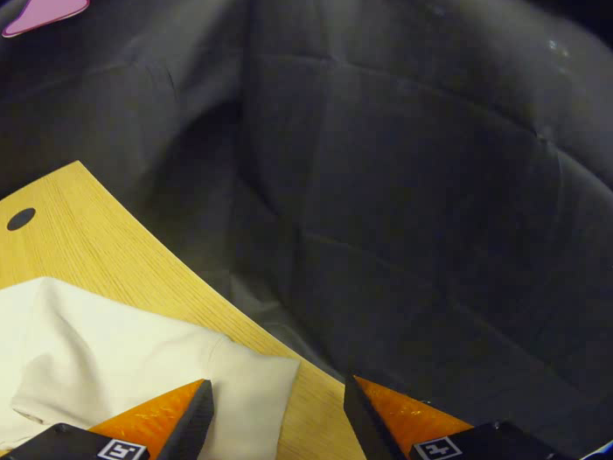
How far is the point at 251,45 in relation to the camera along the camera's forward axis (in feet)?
1.478

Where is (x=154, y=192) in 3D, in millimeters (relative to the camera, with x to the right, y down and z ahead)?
(-319, -97, 529)

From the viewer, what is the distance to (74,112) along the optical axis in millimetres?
331

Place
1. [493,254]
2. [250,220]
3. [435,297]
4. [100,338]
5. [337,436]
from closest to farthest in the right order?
[337,436], [100,338], [493,254], [435,297], [250,220]

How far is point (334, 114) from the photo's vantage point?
1.364 feet

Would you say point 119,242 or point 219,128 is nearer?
point 119,242

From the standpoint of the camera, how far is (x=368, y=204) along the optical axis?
17.45 inches

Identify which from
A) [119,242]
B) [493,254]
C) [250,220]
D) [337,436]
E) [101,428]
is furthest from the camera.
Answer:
[250,220]

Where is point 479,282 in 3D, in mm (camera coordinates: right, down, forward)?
(263, 82, 358)

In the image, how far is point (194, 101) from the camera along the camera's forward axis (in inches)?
18.74

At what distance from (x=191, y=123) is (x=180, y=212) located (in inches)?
9.26

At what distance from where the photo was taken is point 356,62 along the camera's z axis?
0.347m

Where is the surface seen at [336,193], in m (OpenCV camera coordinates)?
(0.052, -0.071, 0.477)

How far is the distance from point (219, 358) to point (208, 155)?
21.36 inches

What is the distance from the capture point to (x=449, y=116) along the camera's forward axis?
0.999ft

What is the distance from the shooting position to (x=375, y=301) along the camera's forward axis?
0.508m

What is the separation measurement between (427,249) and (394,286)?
10.5cm

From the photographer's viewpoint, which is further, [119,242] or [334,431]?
[119,242]

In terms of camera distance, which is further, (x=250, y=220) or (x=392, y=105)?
(x=250, y=220)

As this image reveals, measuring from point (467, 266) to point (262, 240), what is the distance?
46.5 centimetres

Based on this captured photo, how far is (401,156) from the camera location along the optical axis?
0.373m

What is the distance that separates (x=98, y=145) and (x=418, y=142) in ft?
1.798

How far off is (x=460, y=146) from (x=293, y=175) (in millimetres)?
310
